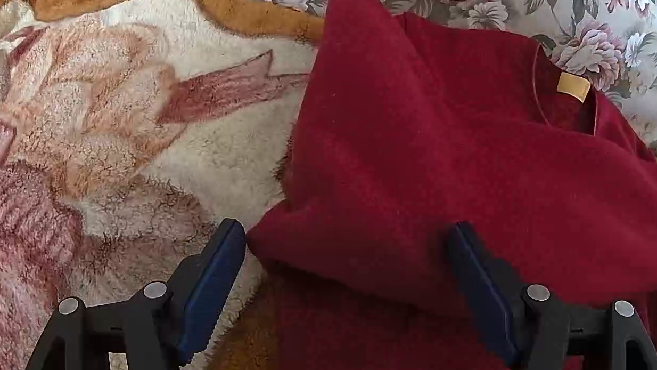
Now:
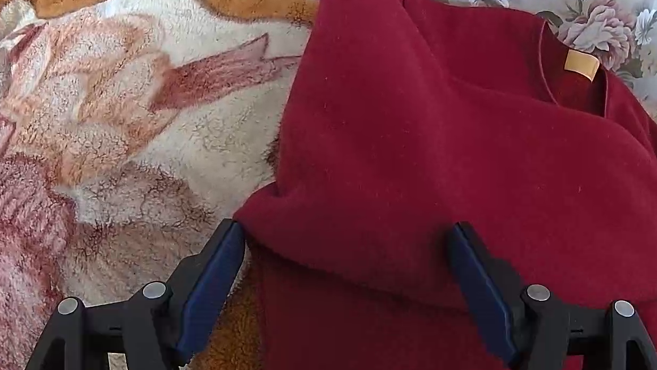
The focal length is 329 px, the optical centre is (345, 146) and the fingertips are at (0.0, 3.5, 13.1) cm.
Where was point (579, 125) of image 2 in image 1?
[570, 142]
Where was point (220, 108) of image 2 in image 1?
[228, 124]
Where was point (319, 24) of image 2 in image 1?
[325, 46]
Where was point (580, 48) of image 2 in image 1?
[572, 70]
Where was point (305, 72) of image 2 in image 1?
[313, 92]
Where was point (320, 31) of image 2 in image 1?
[326, 53]
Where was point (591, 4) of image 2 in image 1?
[584, 28]
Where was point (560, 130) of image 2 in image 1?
[552, 151]
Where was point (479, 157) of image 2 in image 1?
[477, 177]
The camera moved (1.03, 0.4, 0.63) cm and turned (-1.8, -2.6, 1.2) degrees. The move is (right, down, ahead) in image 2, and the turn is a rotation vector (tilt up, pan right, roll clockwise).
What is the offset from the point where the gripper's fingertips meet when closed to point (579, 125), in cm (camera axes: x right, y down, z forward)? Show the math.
Same point in image 1: (570, 142)
Lens distortion: too large to triangulate
Estimated depth ≈ 16.0 cm
Right of the camera ≈ 14.0 cm
Down from the camera ≈ -1.3 cm
Offset = (right, down, depth) − fingertips = (14.0, -1.3, 16.0) − (0.0, 3.5, 13.1) = (14.0, -4.8, 2.9) cm
If I closed now, would that point be between the fingertips? no
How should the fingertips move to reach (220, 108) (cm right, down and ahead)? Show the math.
Same point in image 1: (228, 124)
Lens distortion: small
Corrected for the turn = (228, 124) rotated by (1.8, 2.6, -1.2) degrees = (244, 116)
Parallax in x = 244 − 220 = 24 px
Pixels from centre = 244 − 345 = -101 px
Depth = (focal length × move right − pixels from centre × move ahead) ÷ parallax = (329 × 1.03 − (-101) × 0.63) ÷ 24 = (338.87 − (-63.63)) ÷ 24 = 402.5 ÷ 24 = 16.8 cm
Right of the camera ≈ -6.8 cm
Down from the camera ≈ -2.0 cm
Offset = (right, down, depth) − fingertips = (-6.8, -2.0, 16.8) − (0.0, 3.5, 13.1) = (-6.8, -5.5, 3.7) cm
If I closed now, would that point be between the fingertips? no
